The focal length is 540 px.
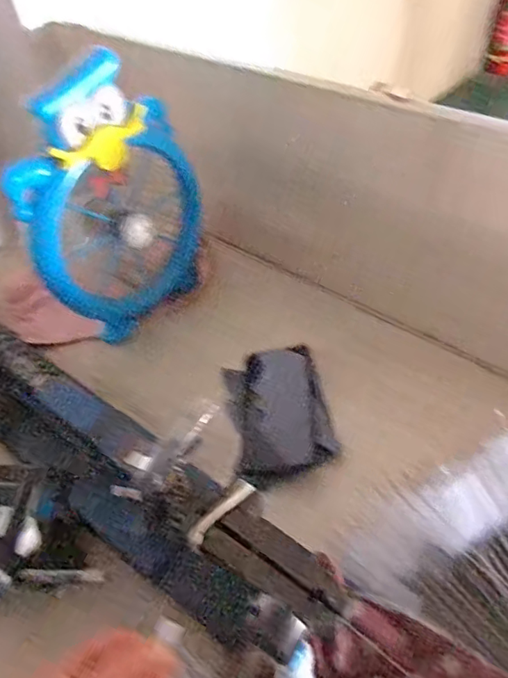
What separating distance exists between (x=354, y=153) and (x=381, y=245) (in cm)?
12.5

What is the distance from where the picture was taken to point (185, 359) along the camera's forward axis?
712mm

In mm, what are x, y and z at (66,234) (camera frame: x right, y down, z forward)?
(-207, -115, 590)

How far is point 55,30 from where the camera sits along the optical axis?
81.2 cm

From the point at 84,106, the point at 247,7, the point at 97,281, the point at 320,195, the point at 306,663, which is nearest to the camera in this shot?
the point at 306,663

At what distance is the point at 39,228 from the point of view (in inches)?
22.40

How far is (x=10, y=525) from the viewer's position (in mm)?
426

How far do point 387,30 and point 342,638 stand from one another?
2.281 m

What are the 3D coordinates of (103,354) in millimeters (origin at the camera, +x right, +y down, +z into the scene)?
(-192, 20, 686)

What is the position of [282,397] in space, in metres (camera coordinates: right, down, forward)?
(0.032, 0.065, 0.596)

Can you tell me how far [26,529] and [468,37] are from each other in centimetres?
279.7

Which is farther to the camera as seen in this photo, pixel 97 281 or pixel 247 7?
pixel 247 7

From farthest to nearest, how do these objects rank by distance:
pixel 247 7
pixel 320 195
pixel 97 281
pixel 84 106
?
pixel 247 7, pixel 320 195, pixel 97 281, pixel 84 106

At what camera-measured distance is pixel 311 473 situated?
1.838 feet

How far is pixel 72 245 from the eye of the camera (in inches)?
23.77

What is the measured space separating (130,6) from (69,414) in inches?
35.96

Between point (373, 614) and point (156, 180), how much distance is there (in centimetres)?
51.2

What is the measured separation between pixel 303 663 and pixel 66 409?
0.273m

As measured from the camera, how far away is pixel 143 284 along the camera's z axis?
0.700 m

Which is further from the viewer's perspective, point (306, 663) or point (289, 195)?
point (289, 195)

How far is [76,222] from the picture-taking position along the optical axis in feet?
1.951

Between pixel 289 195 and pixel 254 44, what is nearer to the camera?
pixel 289 195

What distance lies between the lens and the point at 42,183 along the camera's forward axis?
0.557m
